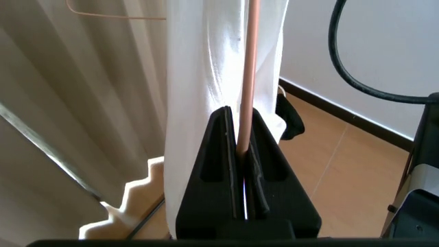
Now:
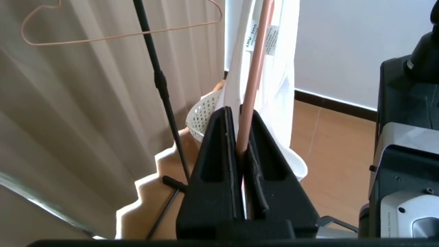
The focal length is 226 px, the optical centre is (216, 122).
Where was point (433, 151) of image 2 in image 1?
out of view
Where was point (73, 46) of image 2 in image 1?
[113, 19]
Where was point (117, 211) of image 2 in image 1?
[126, 183]
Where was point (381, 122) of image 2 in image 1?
[413, 160]
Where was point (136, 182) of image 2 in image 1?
[149, 160]
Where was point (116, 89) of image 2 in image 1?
[146, 68]
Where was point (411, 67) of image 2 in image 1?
out of view
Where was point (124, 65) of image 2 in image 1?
[158, 46]
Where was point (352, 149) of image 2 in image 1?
[373, 175]
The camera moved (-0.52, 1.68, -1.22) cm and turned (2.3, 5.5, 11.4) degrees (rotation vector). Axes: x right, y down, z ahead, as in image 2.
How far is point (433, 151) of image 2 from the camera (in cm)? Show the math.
Match in image 1: out of view, so can't triangulate
Depth by eye ≈ 32.7 cm
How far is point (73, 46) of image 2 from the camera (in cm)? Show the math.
Match in image 1: (113, 19)
Lens distortion: small
With the camera's turn undone = (113, 19) rotated by (-2.3, -5.5, -11.4) degrees = (69, 50)
Shift in x = 69 - 73 = -4 px, too small to triangulate
Depth by eye ≈ 65.6 cm
